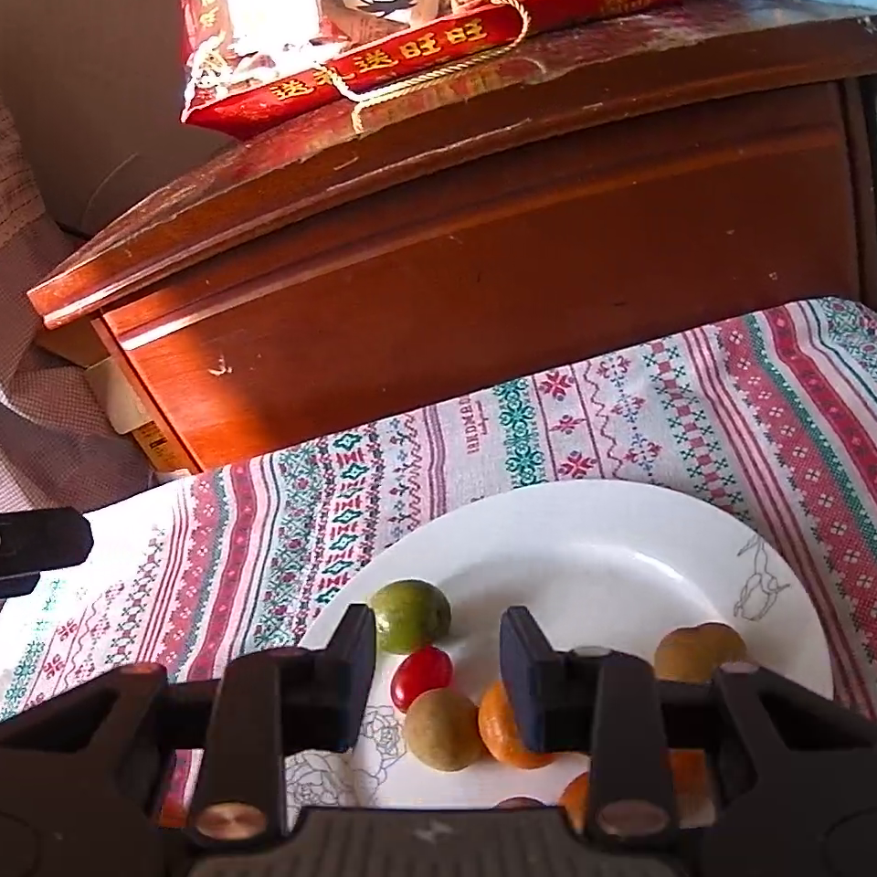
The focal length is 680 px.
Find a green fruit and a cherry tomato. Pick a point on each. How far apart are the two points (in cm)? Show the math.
Green fruit: at (412, 612), depth ≈ 24.9 cm
Cherry tomato: at (422, 670), depth ≈ 23.7 cm
Difference in the image plane ≈ 1.9 cm
Depth difference = 24.9 - 23.7 = 1.2 cm
Distance = √(difference in the image plane² + depth difference²) = √(1.9² + 1.2²) = 2.2 cm
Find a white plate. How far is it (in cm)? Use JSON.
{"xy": [615, 566], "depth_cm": 26.2}
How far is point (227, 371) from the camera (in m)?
0.392
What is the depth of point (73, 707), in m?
0.074
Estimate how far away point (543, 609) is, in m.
0.260
